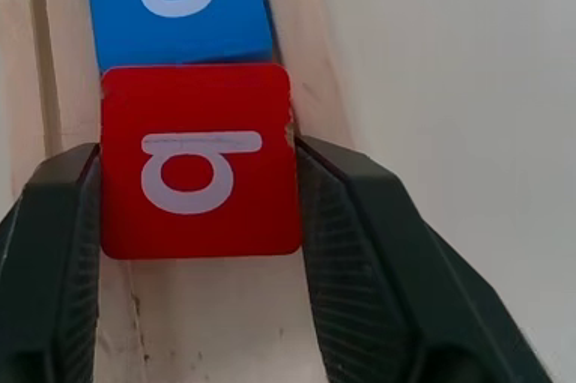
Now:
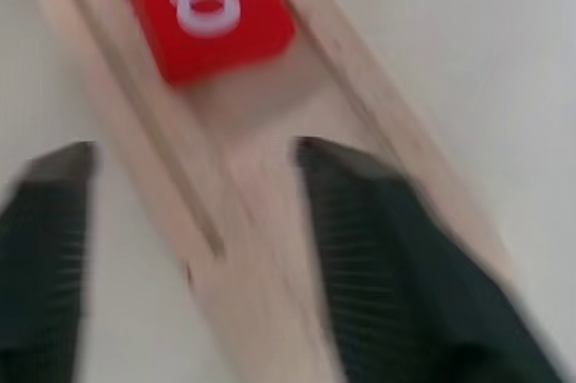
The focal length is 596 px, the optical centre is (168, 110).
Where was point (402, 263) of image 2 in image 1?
on the gripper
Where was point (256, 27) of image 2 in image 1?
moved
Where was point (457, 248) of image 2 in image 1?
on the gripper
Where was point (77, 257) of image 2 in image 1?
on the gripper
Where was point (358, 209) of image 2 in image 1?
on the gripper
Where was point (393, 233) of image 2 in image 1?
on the gripper
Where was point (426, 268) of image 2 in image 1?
on the gripper
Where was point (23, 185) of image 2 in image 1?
on the gripper
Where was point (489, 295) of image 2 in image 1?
on the gripper
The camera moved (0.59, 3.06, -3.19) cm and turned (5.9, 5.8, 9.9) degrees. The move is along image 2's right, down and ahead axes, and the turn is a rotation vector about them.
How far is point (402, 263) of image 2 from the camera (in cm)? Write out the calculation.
Same point in image 1: it moves with the camera, so can't triangulate
Depth by eye ~ 6.5 cm
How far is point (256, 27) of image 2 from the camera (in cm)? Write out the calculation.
Same point in image 1: it moved, so can't triangulate
Depth by eye ~ 12.7 cm
